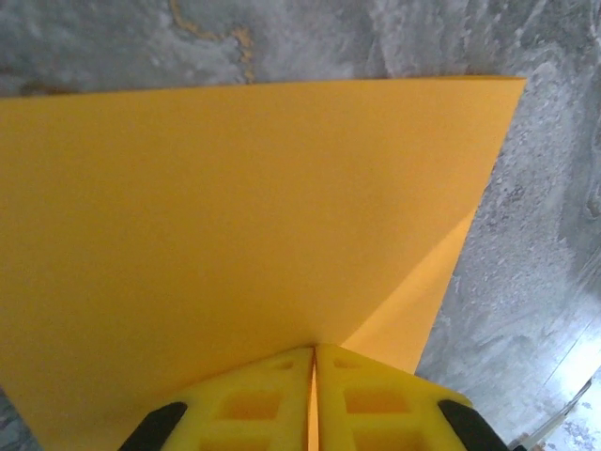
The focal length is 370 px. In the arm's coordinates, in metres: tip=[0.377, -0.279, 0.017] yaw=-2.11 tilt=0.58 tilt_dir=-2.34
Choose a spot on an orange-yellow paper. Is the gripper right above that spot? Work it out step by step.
Orange-yellow paper: pixel (192, 234)
Going straight down, the gripper lands at: (309, 363)
Error right in the picture ≈ -0.022 m
Error up in the picture ≈ 0.049 m
Picture right, in the arm's axes = (cos(yaw), sin(yaw)) = (cos(-2.11), sin(-2.11)) = (-0.513, -0.858)
Picture up, in the arm's axes = (-sin(yaw), cos(yaw)) = (0.858, -0.513)
Move = error right × picture right + error up × picture up = -0.022 × (-0.513, -0.858) + 0.049 × (0.858, -0.513) = (0.053, -0.006) m
Goal = tip + move = (0.377, -0.279) + (0.053, -0.006) = (0.430, -0.285) m
Length of the move = √(0.053² + (-0.006)²) = 0.053 m
Lined up (within 0.02 m)? 0.053 ≥ 0.02, so no
